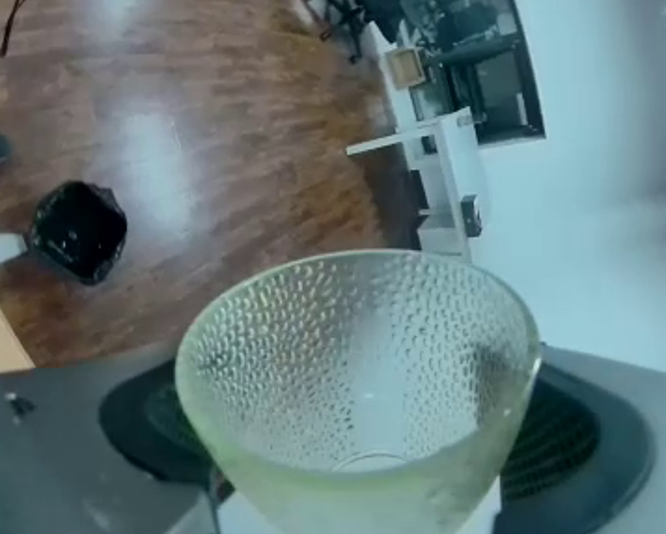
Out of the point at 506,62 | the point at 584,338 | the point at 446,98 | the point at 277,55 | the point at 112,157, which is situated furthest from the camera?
the point at 446,98

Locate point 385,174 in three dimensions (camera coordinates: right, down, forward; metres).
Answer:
(0.424, -0.745, 2.183)

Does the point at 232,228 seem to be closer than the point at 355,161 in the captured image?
Yes

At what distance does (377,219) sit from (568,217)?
165.5cm

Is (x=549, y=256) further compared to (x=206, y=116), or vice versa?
(x=549, y=256)

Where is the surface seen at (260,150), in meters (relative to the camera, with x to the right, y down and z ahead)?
(-0.378, -0.572, 1.325)

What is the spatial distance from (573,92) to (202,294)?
8.847 ft

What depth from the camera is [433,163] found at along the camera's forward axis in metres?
2.42

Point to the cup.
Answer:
[359, 398]

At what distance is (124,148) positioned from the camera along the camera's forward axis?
0.88 metres

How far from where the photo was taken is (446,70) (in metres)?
2.08

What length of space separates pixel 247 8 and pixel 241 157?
0.91 m

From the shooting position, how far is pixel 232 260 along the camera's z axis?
1.25 m

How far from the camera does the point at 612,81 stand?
1.16 meters

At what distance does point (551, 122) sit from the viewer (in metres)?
1.61

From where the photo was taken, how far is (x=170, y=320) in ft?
3.46

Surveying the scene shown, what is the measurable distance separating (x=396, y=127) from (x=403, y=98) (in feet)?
1.27

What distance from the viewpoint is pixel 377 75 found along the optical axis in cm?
211.6
